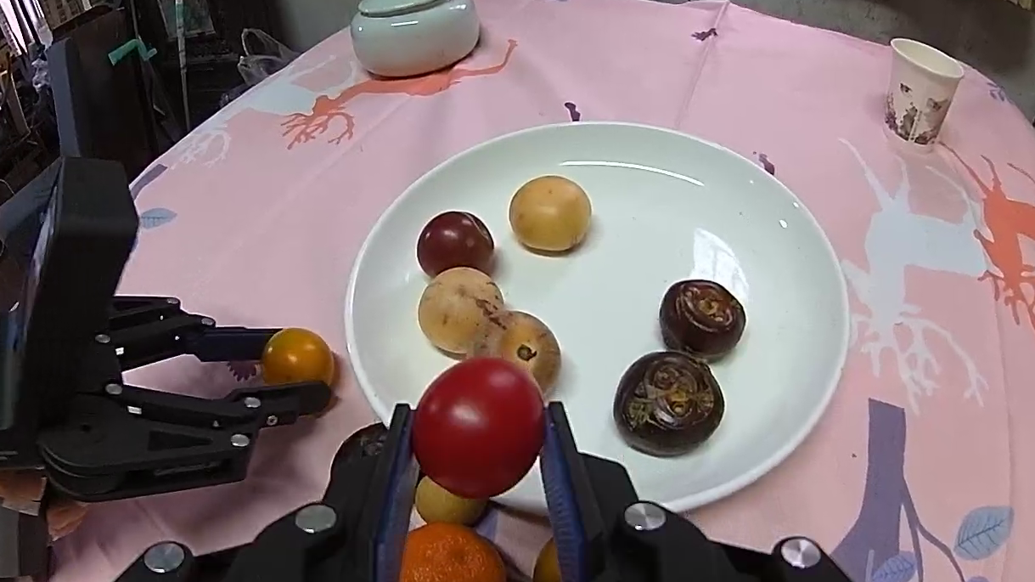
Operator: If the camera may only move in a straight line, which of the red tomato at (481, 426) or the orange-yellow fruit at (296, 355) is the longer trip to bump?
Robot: the orange-yellow fruit
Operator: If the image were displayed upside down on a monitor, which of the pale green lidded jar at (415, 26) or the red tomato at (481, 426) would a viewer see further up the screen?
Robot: the red tomato
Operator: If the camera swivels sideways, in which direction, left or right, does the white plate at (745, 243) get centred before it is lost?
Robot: right
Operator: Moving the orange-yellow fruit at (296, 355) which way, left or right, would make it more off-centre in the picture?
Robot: left
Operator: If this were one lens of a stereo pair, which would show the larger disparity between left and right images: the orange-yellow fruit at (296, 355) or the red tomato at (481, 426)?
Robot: the red tomato
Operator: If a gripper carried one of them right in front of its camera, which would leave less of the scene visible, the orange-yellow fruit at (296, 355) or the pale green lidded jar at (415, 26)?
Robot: the pale green lidded jar
